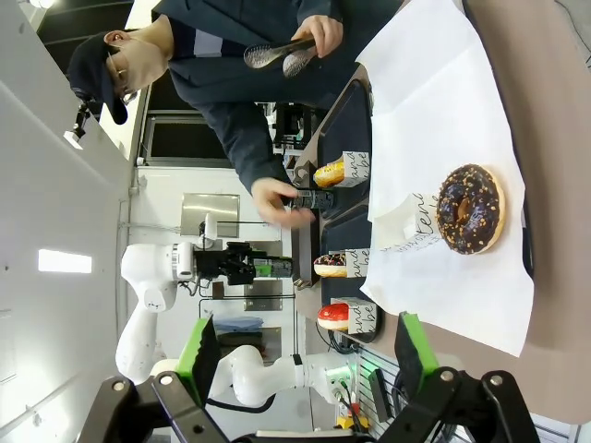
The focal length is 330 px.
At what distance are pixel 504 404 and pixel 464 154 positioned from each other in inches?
12.47

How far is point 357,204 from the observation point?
27.00 inches

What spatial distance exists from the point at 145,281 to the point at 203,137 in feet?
13.501

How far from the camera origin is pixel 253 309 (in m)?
4.416

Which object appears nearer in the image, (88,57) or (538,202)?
(538,202)

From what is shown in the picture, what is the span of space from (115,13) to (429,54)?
4.401 m

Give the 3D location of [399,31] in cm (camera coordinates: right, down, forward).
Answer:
(14.9, -28.4, 41.1)

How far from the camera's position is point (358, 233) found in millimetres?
677

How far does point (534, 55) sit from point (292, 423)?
14.202 feet

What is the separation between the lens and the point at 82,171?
3004 millimetres

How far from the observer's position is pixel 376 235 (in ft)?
1.587

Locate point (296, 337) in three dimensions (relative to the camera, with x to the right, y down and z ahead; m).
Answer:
(0.010, 1.526, 4.506)

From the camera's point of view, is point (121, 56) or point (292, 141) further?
point (292, 141)

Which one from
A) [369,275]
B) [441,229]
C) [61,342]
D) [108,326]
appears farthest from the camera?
[108,326]

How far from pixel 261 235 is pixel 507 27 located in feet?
14.245

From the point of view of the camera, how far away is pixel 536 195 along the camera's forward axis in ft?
0.826

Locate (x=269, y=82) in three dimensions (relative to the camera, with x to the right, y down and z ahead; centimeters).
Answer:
(-6.4, -34.6, 74.4)

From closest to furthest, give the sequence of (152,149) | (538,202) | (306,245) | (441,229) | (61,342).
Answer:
(538,202) < (441,229) < (306,245) < (61,342) < (152,149)

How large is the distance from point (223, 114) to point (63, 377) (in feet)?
9.396

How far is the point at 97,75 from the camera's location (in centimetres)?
57.0

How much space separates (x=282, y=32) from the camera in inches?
24.56

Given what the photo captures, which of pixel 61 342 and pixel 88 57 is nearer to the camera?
pixel 88 57

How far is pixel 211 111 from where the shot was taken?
0.812 metres
